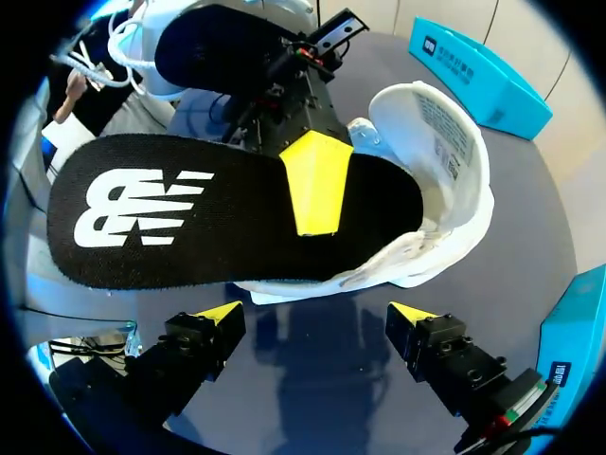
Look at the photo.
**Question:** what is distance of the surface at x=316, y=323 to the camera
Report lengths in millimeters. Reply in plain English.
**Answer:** The z-distance from the camera to the surface at x=316, y=323 is 182 millimetres.

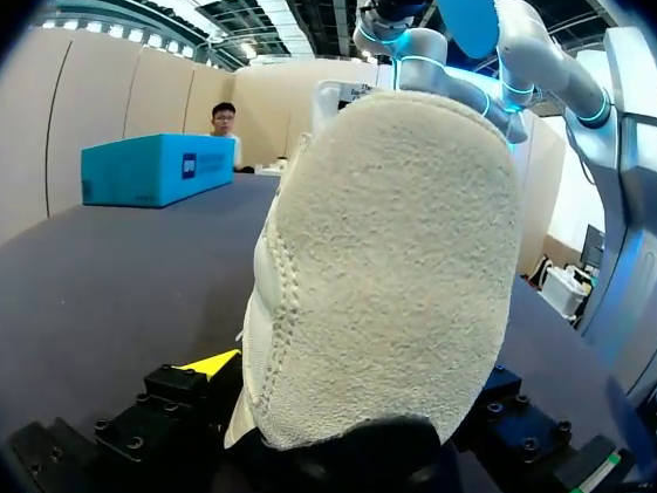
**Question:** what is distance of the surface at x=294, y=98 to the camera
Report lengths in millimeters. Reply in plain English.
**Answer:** The z-distance from the camera to the surface at x=294, y=98 is 2148 millimetres.

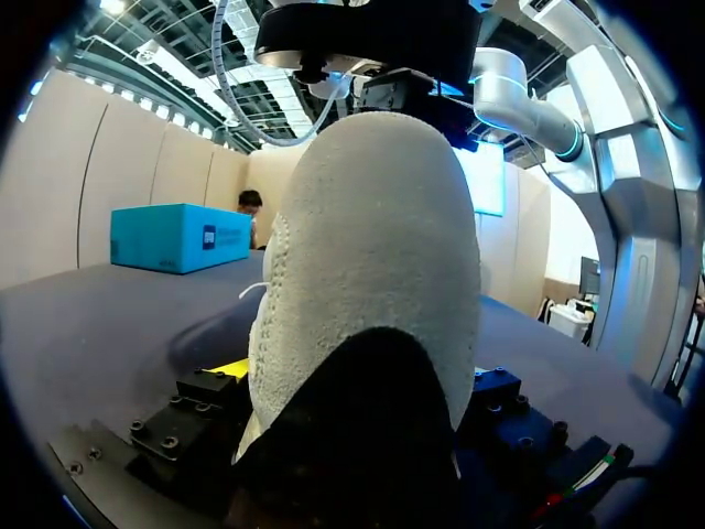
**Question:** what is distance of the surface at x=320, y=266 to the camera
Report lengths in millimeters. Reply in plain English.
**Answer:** The z-distance from the camera to the surface at x=320, y=266 is 68 millimetres.

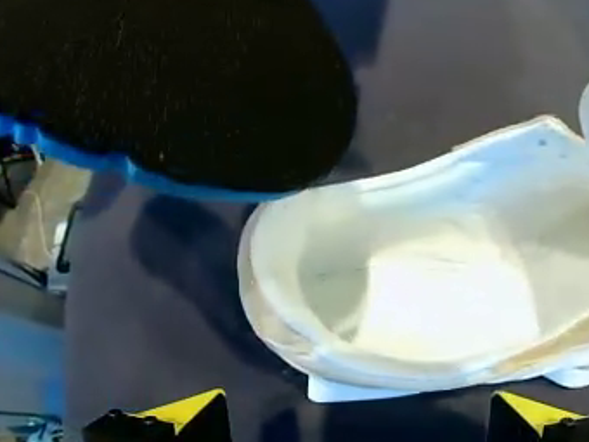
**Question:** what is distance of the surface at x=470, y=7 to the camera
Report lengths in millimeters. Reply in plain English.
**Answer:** The z-distance from the camera to the surface at x=470, y=7 is 308 millimetres.

